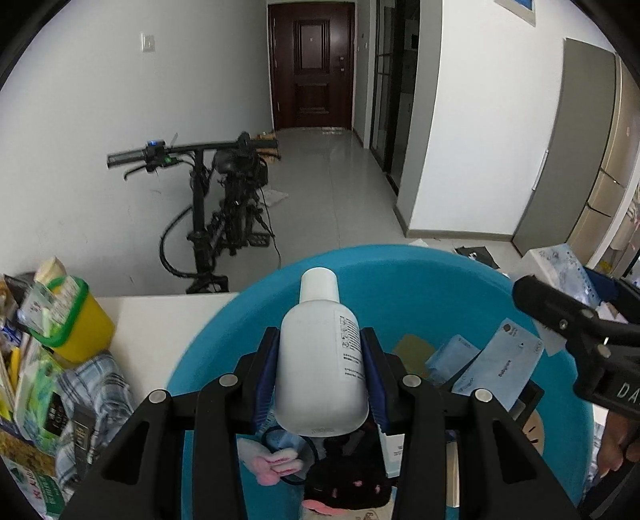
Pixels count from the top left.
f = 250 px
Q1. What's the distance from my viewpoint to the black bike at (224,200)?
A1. About 97.4 centimeters from the camera.

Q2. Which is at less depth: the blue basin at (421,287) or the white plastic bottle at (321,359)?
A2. Going with the white plastic bottle.

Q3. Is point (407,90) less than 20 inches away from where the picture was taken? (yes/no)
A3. No.

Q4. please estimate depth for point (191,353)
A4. Approximately 14.3 centimeters.

